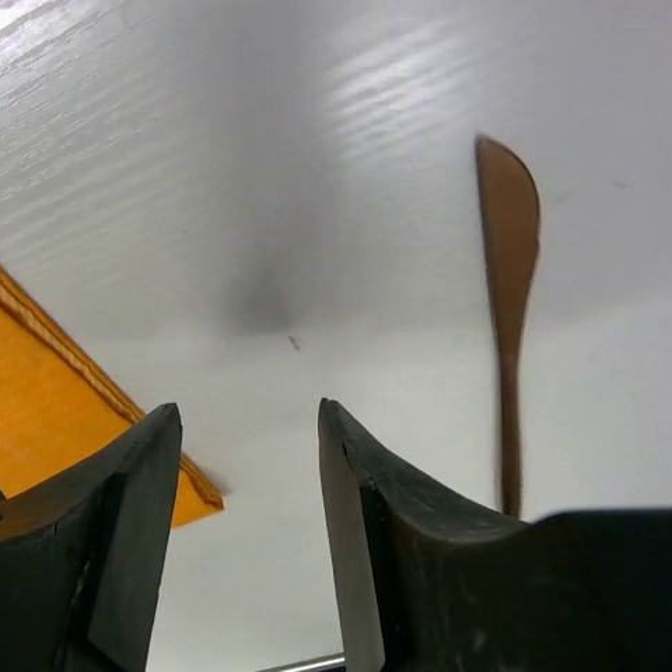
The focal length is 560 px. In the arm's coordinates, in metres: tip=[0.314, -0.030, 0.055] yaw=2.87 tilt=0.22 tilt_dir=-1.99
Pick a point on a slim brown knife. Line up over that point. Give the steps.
Slim brown knife: pixel (507, 280)
Spot straight below the gripper: (248, 345)
Offset right in the image ≈ 0.076 m
Offset up in the image ≈ 0.021 m
Image right, in the arm's axes = (cos(yaw), sin(yaw)) = (cos(2.87), sin(2.87)) = (-0.963, 0.268)
Image up, in the arm's axes = (-sin(yaw), cos(yaw)) = (-0.268, -0.963)
Move = offset right · image right + offset up · image up = 0.076 · (-0.963, 0.268) + 0.021 · (-0.268, -0.963) = (-0.079, 0.000) m
New position = tip + move = (0.314, -0.030) + (-0.079, 0.000) = (0.235, -0.030) m
Length of the move = √((-0.079)² + 0.000²) = 0.079 m
Lined up before moving (within 0.02 m)? 0.079 ≥ 0.02, so no
